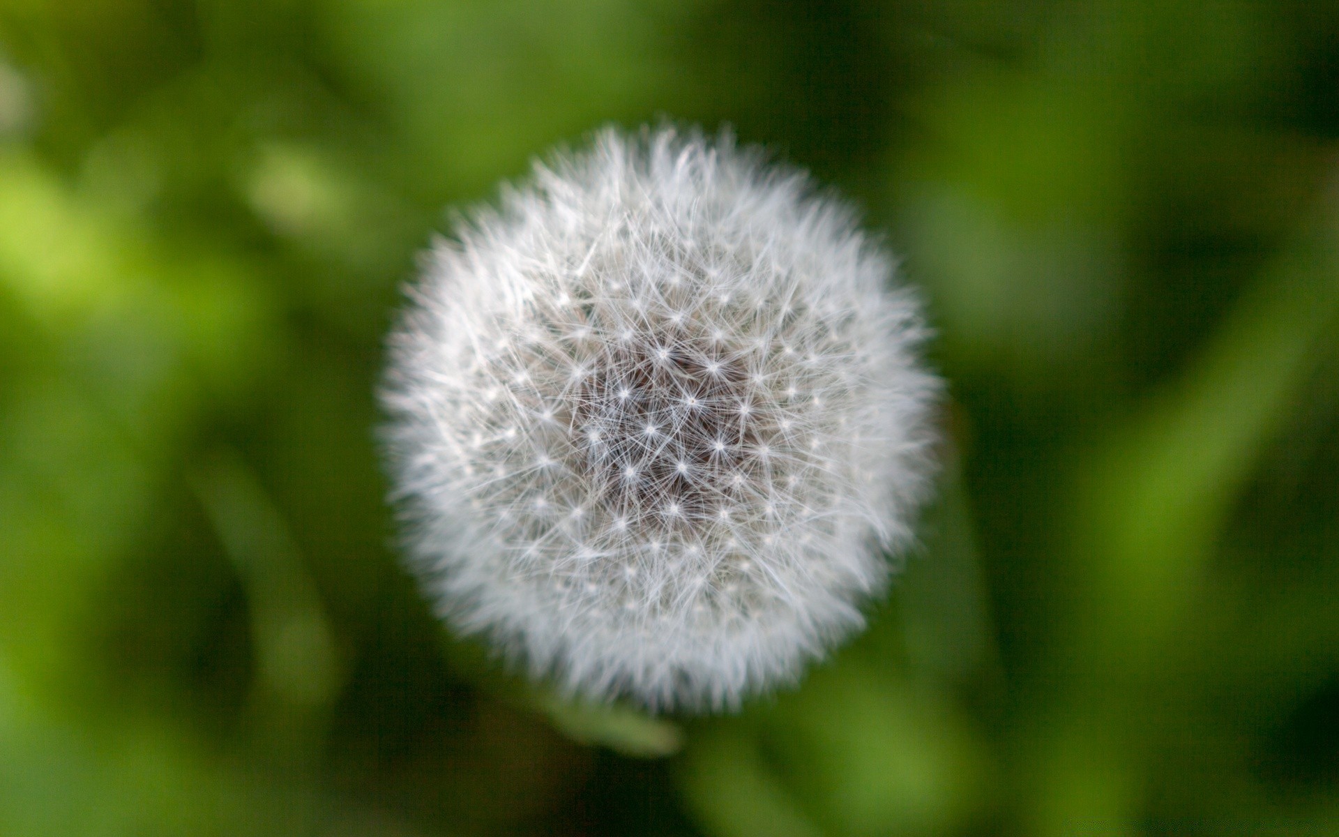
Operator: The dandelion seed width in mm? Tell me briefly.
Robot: Something like 44 millimeters.
